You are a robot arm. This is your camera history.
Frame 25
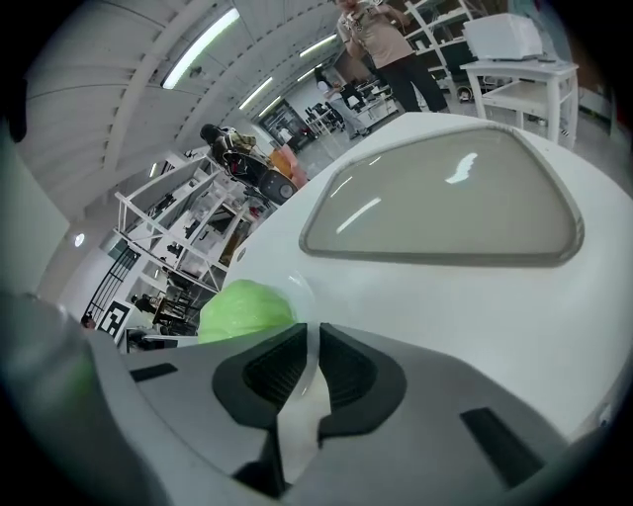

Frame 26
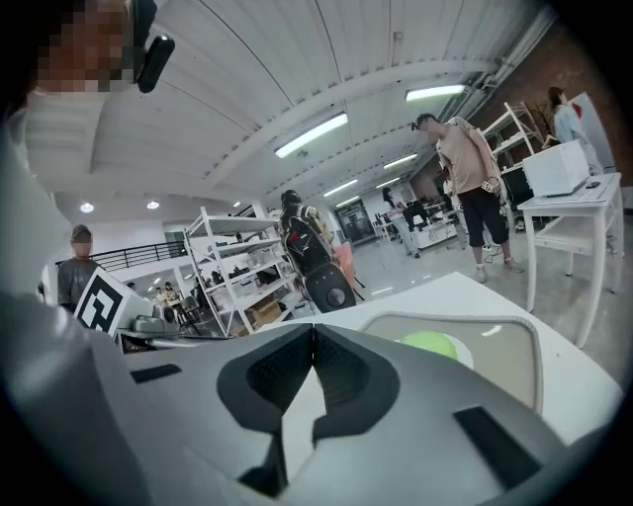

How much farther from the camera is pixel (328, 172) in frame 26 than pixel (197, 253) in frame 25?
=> 280.8 cm
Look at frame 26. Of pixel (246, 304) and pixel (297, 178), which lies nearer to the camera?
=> pixel (246, 304)
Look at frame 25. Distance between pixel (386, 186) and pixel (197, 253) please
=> 186.7 cm
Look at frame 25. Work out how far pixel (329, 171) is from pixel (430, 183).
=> 29.5 cm
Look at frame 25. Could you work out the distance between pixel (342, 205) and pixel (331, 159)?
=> 320.2 cm
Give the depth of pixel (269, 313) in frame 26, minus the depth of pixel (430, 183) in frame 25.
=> 196.8 cm
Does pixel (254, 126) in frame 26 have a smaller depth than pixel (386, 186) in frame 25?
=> nope
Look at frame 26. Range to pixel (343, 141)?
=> 290.2 cm
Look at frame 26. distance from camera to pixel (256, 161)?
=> 258.7 cm
